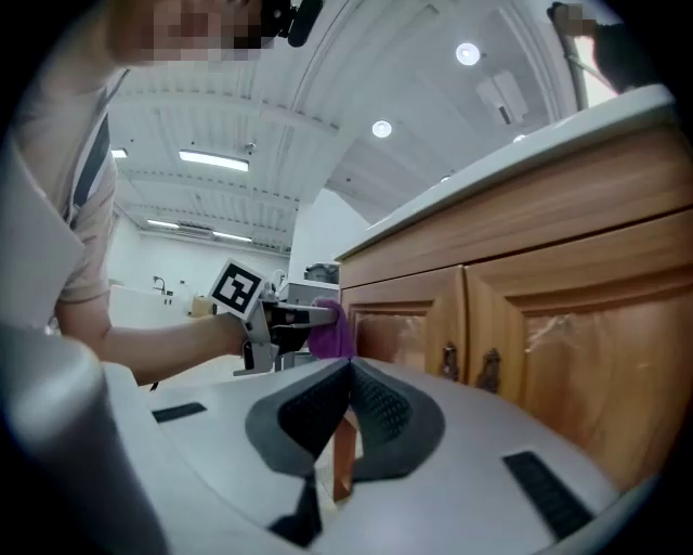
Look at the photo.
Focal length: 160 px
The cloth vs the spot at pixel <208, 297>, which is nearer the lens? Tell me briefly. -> The spot at pixel <208, 297>, by the look of it.
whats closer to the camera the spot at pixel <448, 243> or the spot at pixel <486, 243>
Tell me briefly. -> Pretty sure it's the spot at pixel <486, 243>.
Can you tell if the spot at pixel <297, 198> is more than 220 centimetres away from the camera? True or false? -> true
